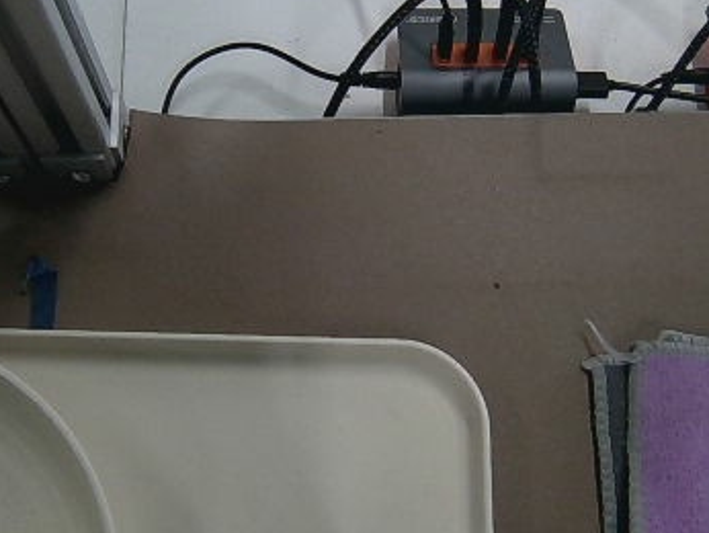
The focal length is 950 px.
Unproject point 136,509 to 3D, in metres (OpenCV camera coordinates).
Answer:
(-0.082, 0.092, 0.354)

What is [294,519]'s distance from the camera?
35.6 cm

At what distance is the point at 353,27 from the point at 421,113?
0.267 ft

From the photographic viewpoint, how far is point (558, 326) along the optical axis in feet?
1.271

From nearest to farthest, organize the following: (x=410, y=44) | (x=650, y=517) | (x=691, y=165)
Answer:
(x=650, y=517)
(x=691, y=165)
(x=410, y=44)

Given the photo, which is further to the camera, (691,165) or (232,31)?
(232,31)

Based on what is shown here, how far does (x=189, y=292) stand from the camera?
385 millimetres

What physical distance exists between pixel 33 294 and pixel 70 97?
91mm

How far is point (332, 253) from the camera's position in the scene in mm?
394

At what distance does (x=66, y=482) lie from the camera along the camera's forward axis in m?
0.339

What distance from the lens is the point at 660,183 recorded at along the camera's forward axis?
410mm

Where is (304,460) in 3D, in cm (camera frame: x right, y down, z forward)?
(-1.9, 7.5, 36.3)

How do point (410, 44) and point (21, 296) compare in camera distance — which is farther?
point (410, 44)

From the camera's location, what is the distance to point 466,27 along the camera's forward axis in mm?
523

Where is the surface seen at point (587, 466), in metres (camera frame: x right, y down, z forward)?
(0.090, 0.078, 0.369)

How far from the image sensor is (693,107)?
1.745 feet

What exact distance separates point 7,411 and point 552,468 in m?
0.207

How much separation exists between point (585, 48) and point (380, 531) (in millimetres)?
323

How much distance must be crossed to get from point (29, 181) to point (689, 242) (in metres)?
0.276

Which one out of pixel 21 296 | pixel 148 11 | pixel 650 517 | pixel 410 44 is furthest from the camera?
pixel 148 11

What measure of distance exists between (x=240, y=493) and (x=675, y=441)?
0.166 m

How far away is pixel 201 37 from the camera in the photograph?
0.546 m

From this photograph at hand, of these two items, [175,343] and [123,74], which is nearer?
[175,343]
